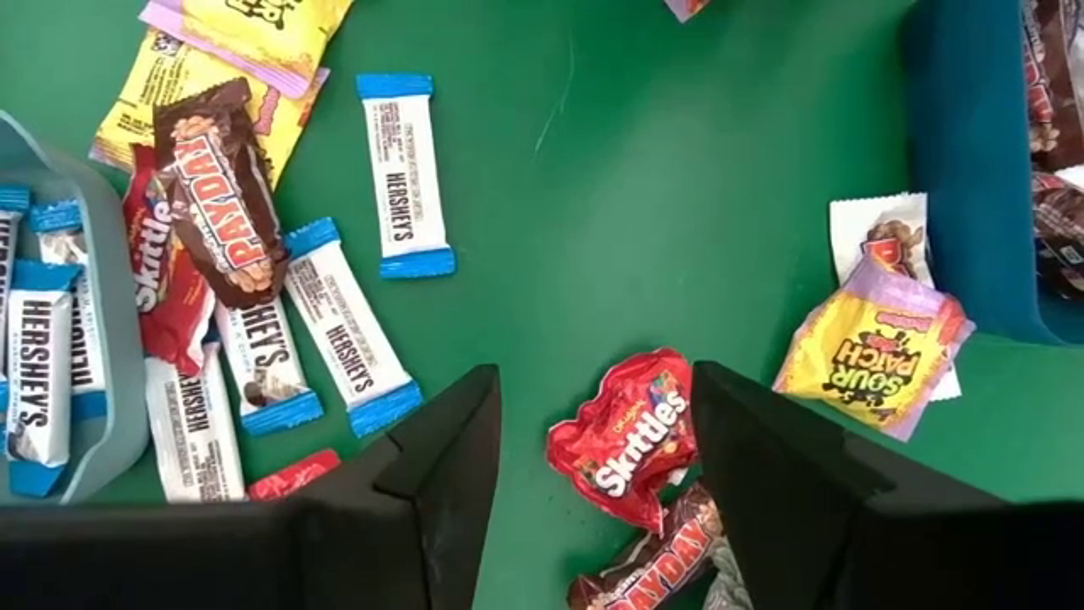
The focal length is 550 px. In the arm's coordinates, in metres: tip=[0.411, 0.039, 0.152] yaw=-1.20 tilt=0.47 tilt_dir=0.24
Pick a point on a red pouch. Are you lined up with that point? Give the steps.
Red pouch: at (630, 436)
Spot straight below the gripper: (539, 378)
Gap right in the image: about 0.039 m
Gap up in the image: about -0.025 m
Image right, in the arm's axes = (cos(yaw), sin(yaw)) = (cos(-1.20), sin(-1.20)) = (0.362, -0.932)
Image up, in the arm's axes = (-sin(yaw), cos(yaw)) = (0.932, 0.362)
Move = gap right * image right + gap up * image up = 0.039 * (0.362, -0.932) + (-0.025) * (0.932, 0.362) = (-0.009, -0.045) m
Goal = tip + move = (0.411, 0.039) + (-0.009, -0.045) = (0.402, -0.006) m
Distance to move = sqrt((-0.009)^2 + (-0.045)^2) = 0.046 m
Lined up (within 0.02 m)? 0.046 >= 0.02, so no
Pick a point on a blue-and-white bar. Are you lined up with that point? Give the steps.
Blue-and-white bar: at (403, 175)
Spot straight below the gripper: (539, 378)
Gap right in the image: about -0.063 m
Gap up in the image: about 0.091 m
Image right, in the arm's axes = (cos(yaw), sin(yaw)) = (cos(-1.20), sin(-1.20)) = (0.362, -0.932)
Image up, in the arm's axes = (-sin(yaw), cos(yaw)) = (0.932, 0.362)
Move = gap right * image right + gap up * image up = -0.063 * (0.362, -0.932) + 0.091 * (0.932, 0.362) = (0.062, 0.092) m
Goal = tip + move = (0.411, 0.039) + (0.062, 0.092) = (0.473, 0.131) m
Distance to move = sqrt(0.062^2 + 0.092^2) = 0.111 m
Lined up (within 0.02 m)? 0.111 >= 0.02, so no
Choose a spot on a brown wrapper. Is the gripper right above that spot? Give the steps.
Brown wrapper: at (222, 187)
Spot straight below the gripper: (539, 378)
Gap right in the image: about -0.130 m
Gap up in the image: about 0.076 m
Image right, in the arm's axes = (cos(yaw), sin(yaw)) = (cos(-1.20), sin(-1.20)) = (0.362, -0.932)
Image up, in the arm's axes = (-sin(yaw), cos(yaw)) = (0.932, 0.362)
Move = gap right * image right + gap up * image up = -0.130 * (0.362, -0.932) + 0.076 * (0.932, 0.362) = (0.024, 0.149) m
Goal = tip + move = (0.411, 0.039) + (0.024, 0.149) = (0.435, 0.188) m
Distance to move = sqrt(0.024^2 + 0.149^2) = 0.151 m
Lined up (within 0.02 m)? 0.151 >= 0.02, so no
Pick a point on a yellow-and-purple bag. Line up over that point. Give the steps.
Yellow-and-purple bag: at (873, 353)
Spot straight below the gripper: (539, 378)
Gap right in the image: about 0.145 m
Gap up in the image: about 0.012 m
Image right, in the arm's axes = (cos(yaw), sin(yaw)) = (cos(-1.20), sin(-1.20)) = (0.362, -0.932)
Image up, in the arm's axes = (-sin(yaw), cos(yaw)) = (0.932, 0.362)
Move = gap right * image right + gap up * image up = 0.145 * (0.362, -0.932) + 0.012 * (0.932, 0.362) = (0.064, -0.131) m
Goal = tip + move = (0.411, 0.039) + (0.064, -0.131) = (0.475, -0.092) m
Distance to move = sqrt(0.064^2 + (-0.131)^2) = 0.146 m
Lined up before moving (within 0.02 m)? 0.146 >= 0.02, so no
